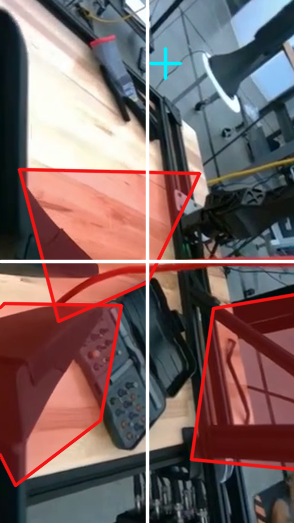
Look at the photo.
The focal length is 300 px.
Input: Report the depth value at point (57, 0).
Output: The depth is 555mm.
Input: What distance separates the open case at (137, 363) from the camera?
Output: It's 381mm away.
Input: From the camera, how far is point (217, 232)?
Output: It's about 572mm away.
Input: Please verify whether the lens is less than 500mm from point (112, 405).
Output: yes
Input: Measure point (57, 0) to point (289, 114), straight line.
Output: Somewhere around 3459mm.
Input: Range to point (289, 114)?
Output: The depth is 3334mm.
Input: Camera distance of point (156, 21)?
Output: Estimated at 2780mm.
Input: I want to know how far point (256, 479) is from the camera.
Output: It's roughly 1775mm from the lens.
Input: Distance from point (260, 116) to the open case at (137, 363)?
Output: Best guess: 3725mm.
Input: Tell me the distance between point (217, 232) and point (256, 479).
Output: Roughly 1863mm.
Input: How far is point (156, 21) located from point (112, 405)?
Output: Somewhere around 3422mm.
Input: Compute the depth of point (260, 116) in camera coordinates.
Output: Looks like 3405mm.
